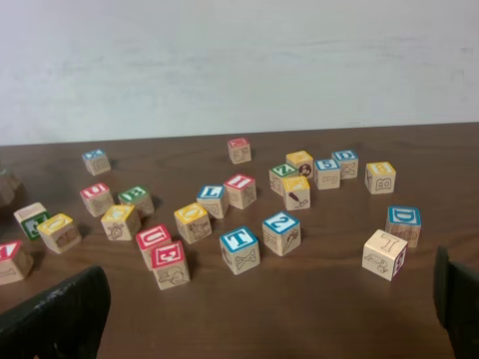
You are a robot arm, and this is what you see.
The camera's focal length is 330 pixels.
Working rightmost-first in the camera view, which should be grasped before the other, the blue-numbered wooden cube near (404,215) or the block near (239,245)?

The blue-numbered wooden cube.

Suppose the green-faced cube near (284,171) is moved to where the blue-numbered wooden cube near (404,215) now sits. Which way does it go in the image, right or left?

Right.

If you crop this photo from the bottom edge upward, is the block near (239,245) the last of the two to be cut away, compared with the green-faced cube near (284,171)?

No.

